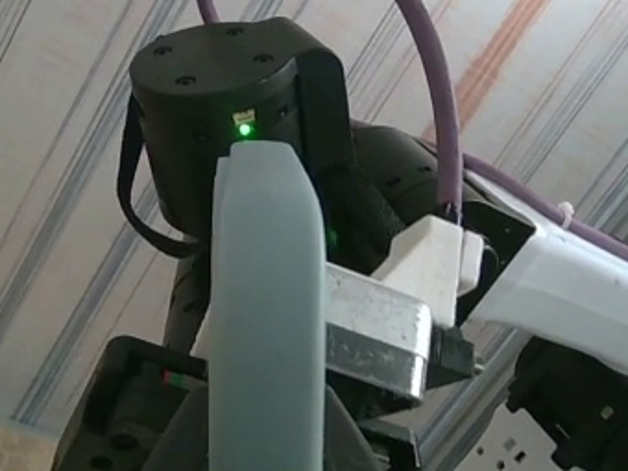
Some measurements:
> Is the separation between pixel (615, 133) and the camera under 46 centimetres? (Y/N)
N.
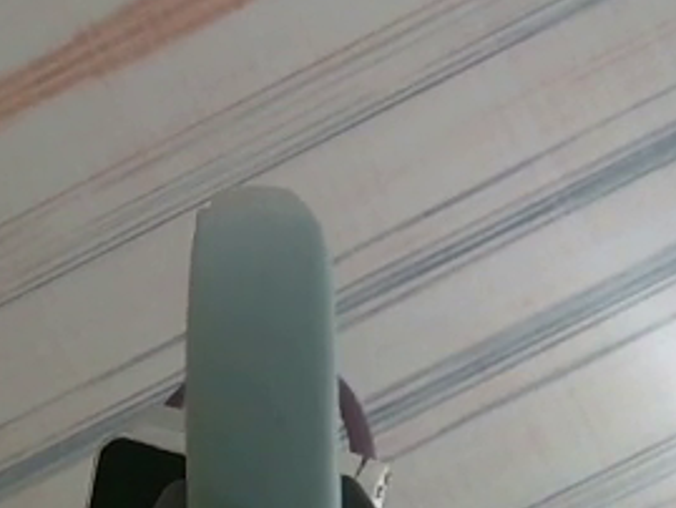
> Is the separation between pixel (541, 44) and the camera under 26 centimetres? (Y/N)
N.
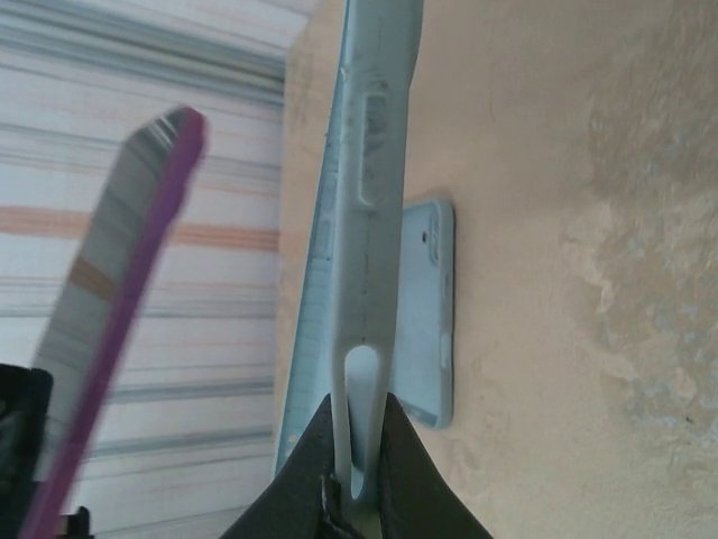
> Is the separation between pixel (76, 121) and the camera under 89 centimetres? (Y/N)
Y.
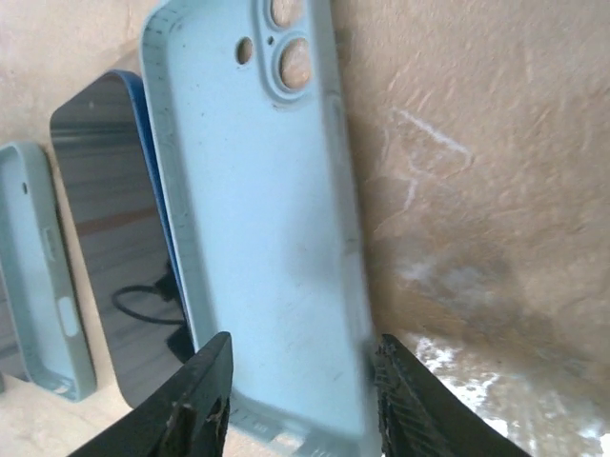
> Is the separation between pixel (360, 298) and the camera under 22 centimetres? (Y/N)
Y.
